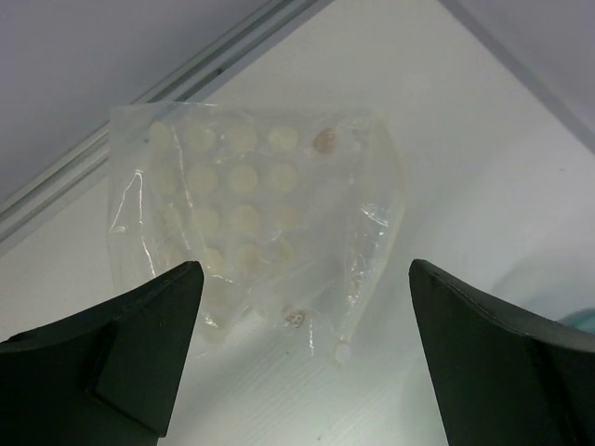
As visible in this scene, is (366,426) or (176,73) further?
(176,73)

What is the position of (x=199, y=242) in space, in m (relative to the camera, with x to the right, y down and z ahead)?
(-0.108, 0.019, 0.381)

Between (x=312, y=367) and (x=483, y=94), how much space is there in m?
0.359

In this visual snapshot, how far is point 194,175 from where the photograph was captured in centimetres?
39.2

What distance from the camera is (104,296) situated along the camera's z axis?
370 millimetres

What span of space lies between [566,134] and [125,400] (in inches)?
19.53

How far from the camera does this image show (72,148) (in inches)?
16.05

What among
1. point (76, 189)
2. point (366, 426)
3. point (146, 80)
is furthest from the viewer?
point (146, 80)

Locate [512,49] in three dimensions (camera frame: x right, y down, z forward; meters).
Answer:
(0.248, -0.205, 0.422)

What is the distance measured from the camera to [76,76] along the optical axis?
356 mm

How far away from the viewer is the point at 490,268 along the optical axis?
385 millimetres

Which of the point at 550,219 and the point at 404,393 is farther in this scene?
the point at 550,219

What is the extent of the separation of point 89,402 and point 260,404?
1.042ft

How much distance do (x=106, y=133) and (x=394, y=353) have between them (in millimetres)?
396

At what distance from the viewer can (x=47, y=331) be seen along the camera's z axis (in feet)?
0.250

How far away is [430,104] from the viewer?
412mm

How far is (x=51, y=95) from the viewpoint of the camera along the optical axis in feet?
1.159

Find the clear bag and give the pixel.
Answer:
(251,213)
